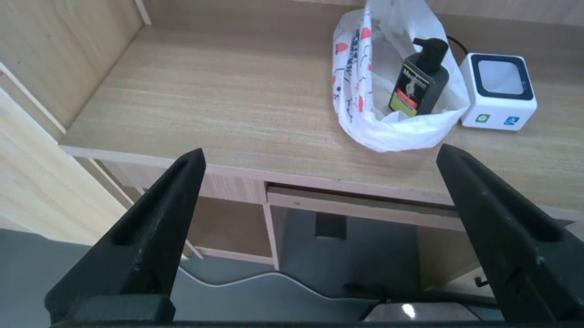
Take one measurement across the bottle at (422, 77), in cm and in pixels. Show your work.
Real size: about 6.5 cm
Opposite edges: (401, 69), (444, 85)
Apparent size = sqrt((444 - 401)^2 + (85 - 69)^2) = 46 px
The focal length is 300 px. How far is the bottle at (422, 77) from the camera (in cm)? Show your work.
Depth = focal length * real size / apparent size = 300 * 6.5 / 46 = 42.4 cm
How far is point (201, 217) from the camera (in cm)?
103.9
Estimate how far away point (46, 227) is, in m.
0.943
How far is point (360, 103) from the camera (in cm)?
42.5
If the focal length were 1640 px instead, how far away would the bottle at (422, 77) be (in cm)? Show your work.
Depth = focal length * real size / apparent size = 1640 * 6.5 / 46 = 231.7 cm
